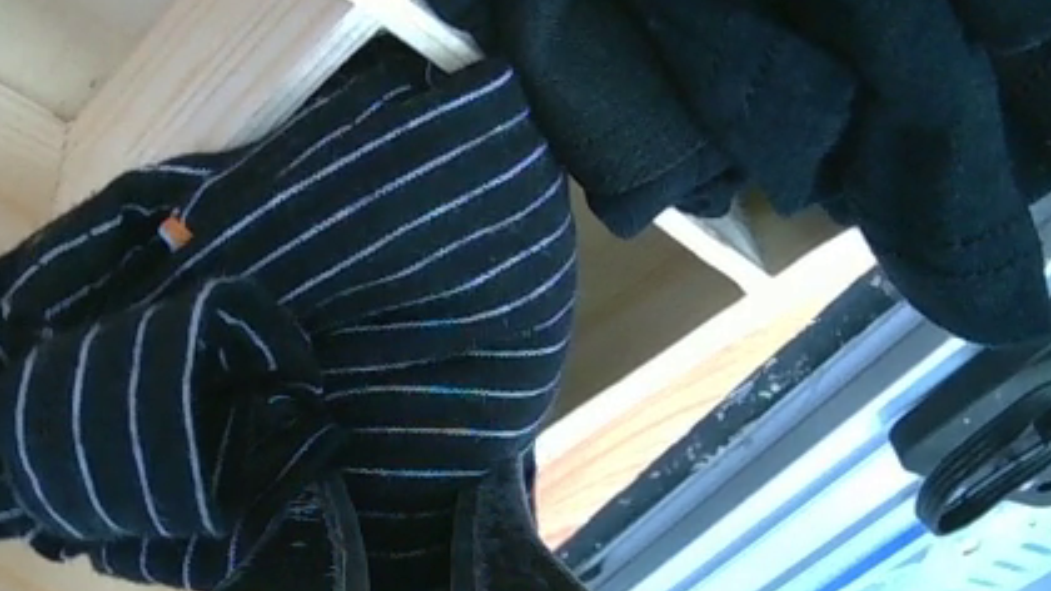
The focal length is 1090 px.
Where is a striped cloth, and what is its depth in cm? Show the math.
Position in the image: (281, 319)
Edges: (166, 585), (521, 94)
Apparent size = sqrt((521 - 166)^2 + (585 - 94)^2) = 606 px
Physical size ≈ 7.0 cm
Distance from the camera = focal length * physical size / apparent size = 1090 * 7.0 / 606 = 12.6 cm
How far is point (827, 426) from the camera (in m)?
0.290
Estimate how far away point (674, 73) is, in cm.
11.8
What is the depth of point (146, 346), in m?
0.113
